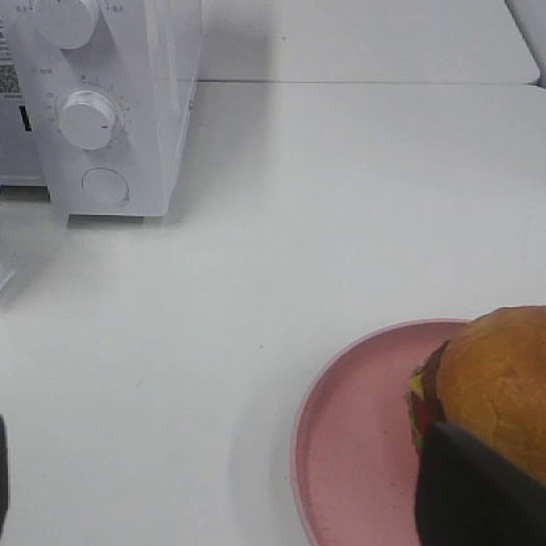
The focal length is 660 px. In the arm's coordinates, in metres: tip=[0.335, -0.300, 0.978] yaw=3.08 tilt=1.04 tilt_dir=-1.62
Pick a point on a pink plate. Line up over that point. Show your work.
Pink plate: pixel (351, 450)
Going straight down, the gripper lands: below the image
Offset right in the image: about 0.075 m
Offset up in the image: about 0.113 m
Image right, in the arm's axes = (cos(yaw), sin(yaw)) = (cos(3.08), sin(3.08)) = (-0.998, 0.062)
Image up, in the arm's axes = (-sin(yaw), cos(yaw)) = (-0.062, -0.998)
Move = offset right * image right + offset up * image up = 0.075 * (-0.998, 0.062) + 0.113 * (-0.062, -0.998) = (-0.082, -0.108) m
Goal = tip + move = (0.335, -0.300) + (-0.082, -0.108) = (0.253, -0.408) m
Length of the move = sqrt((-0.082)^2 + (-0.108)^2) = 0.136 m
Already lined up (within 0.02 m)? 0.136 >= 0.02, so no
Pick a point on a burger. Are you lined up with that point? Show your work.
Burger: pixel (542, 397)
Going straight down, the gripper lands: below the image
Offset right in the image: about 0.143 m
Offset up in the image: about 0.095 m
Image right, in the arm's axes = (cos(yaw), sin(yaw)) = (cos(3.08), sin(3.08)) = (-0.998, 0.062)
Image up, in the arm's axes = (-sin(yaw), cos(yaw)) = (-0.062, -0.998)
Move = offset right * image right + offset up * image up = 0.143 * (-0.998, 0.062) + 0.095 * (-0.062, -0.998) = (-0.149, -0.086) m
Goal = tip + move = (0.335, -0.300) + (-0.149, -0.086) = (0.186, -0.386) m
Length of the move = sqrt((-0.149)^2 + (-0.086)^2) = 0.172 m
Lined up (within 0.02 m)? 0.172 >= 0.02, so no
